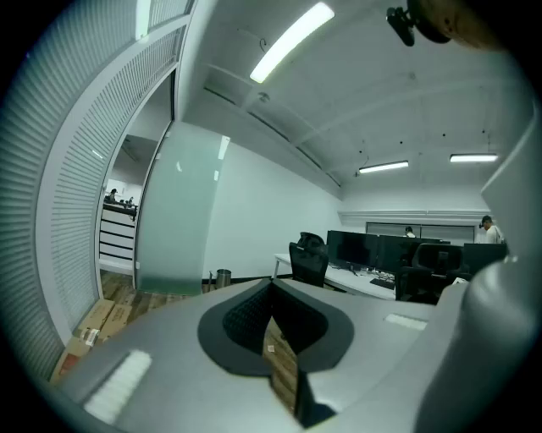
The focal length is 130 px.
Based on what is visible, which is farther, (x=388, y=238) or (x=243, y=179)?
(x=243, y=179)

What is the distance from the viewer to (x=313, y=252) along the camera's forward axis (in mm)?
1006

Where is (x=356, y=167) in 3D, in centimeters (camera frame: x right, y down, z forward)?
(242.6, -140.3, 308.1)

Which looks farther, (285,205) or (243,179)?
(285,205)

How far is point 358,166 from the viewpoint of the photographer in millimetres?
3034

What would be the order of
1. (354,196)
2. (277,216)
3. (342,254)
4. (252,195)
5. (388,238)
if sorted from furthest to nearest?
(354,196)
(277,216)
(252,195)
(342,254)
(388,238)

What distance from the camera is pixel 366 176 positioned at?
354.4cm

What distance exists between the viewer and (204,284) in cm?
176.2

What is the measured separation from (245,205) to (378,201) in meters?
3.825

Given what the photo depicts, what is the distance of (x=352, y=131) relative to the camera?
221.2cm

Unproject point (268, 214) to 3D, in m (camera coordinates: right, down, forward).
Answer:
(-0.048, -0.037, 2.453)

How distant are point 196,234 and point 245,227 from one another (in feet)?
2.779

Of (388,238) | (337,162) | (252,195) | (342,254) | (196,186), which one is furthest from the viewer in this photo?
(337,162)

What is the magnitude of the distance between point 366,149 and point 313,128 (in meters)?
1.690

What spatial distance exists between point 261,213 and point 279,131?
2141mm

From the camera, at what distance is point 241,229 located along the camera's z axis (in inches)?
84.55

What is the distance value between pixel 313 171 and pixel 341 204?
173.1cm

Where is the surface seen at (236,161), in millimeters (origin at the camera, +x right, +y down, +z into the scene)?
(-595, -960, 2099)

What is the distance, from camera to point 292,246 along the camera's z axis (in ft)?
4.202

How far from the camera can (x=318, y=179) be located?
3554mm

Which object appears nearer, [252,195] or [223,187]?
[223,187]

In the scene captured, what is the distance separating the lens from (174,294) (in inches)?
50.08

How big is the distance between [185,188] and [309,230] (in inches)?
110.09
